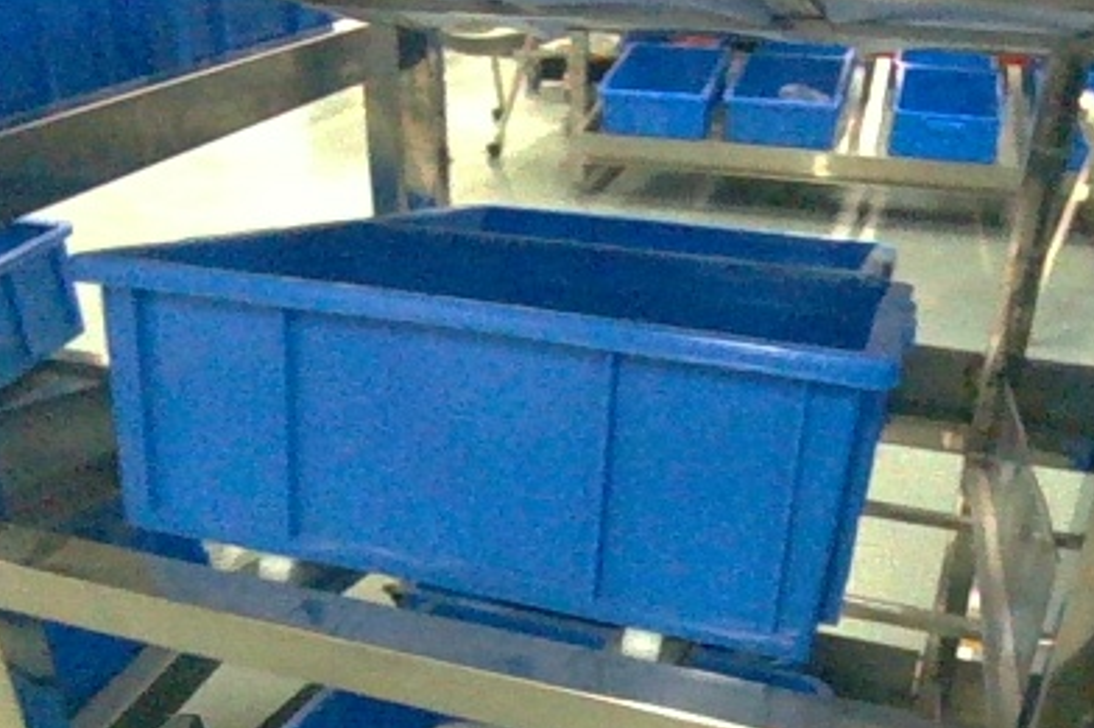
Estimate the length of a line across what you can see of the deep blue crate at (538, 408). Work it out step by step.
True span ≈ 44.8 cm
Edges: (106, 320), (866, 476)
Span in the image = √((866 - 106)² + (476 - 320)²) = 776 px
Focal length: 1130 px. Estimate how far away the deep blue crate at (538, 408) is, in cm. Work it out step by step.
Depth = focal length · true span / span in the image = 1130 · 44.8 / 776 = 65.2 cm
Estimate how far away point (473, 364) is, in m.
0.599
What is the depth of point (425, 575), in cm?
66.0
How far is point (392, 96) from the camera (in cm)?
125.3
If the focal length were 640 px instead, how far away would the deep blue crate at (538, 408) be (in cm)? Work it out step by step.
Depth = focal length · true span / span in the image = 640 · 44.8 / 776 = 36.9 cm
